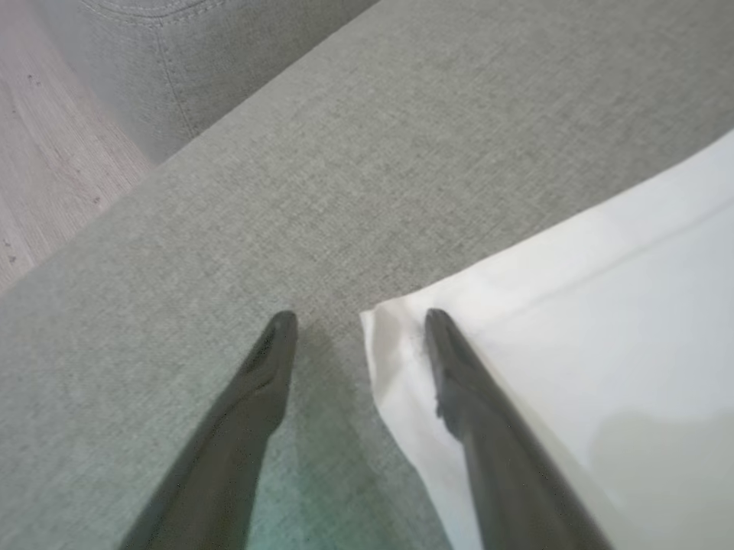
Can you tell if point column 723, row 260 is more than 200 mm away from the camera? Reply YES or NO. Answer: NO
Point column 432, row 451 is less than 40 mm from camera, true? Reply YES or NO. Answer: NO
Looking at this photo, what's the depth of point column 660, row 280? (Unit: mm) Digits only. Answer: 95
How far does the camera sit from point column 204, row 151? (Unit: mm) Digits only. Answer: 140
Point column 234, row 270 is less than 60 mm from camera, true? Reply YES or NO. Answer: NO
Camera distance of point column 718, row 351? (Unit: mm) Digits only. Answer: 89
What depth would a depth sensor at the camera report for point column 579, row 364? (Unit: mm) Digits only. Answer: 93
